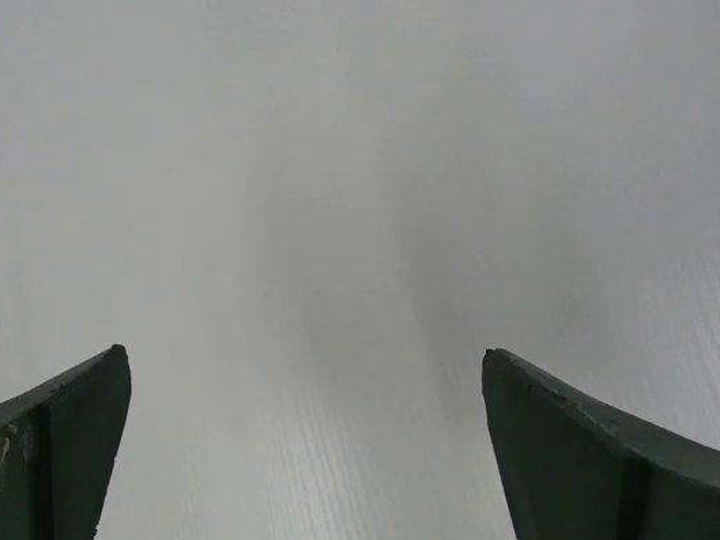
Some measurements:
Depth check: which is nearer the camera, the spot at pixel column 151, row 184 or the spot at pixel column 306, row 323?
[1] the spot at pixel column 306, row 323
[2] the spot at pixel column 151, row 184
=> [1] the spot at pixel column 306, row 323
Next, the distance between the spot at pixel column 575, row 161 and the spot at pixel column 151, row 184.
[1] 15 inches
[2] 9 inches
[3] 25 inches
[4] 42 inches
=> [2] 9 inches
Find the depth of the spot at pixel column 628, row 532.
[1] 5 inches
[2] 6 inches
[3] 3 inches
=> [3] 3 inches
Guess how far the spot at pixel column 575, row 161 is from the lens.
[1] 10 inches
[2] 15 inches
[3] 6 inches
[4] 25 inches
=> [1] 10 inches
